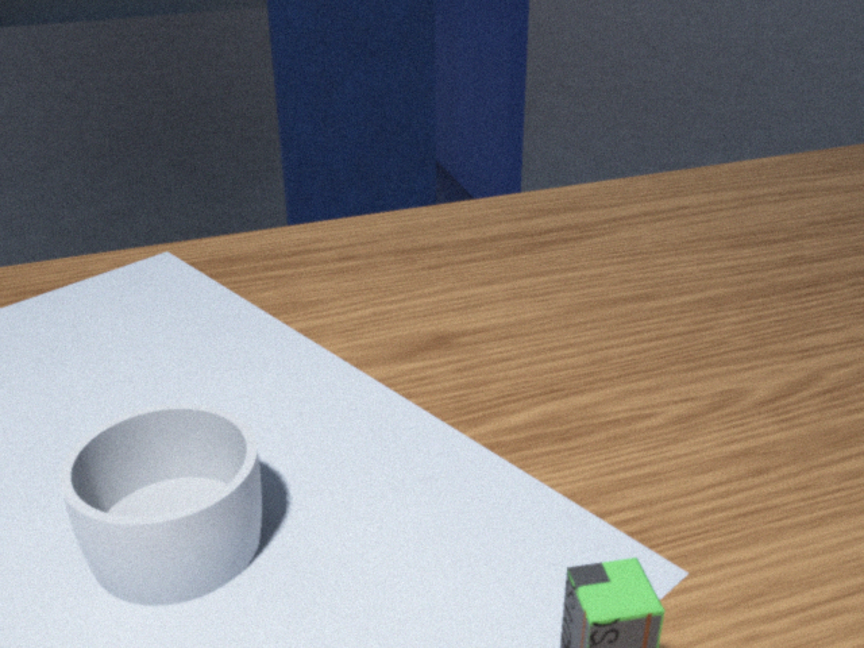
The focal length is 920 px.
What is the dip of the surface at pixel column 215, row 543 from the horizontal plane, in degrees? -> Approximately 87 degrees
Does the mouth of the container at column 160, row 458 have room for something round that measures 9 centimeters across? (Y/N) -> N
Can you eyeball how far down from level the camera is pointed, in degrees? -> Approximately 30 degrees
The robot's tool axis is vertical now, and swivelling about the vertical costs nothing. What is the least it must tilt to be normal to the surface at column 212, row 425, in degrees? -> Approximately 90 degrees
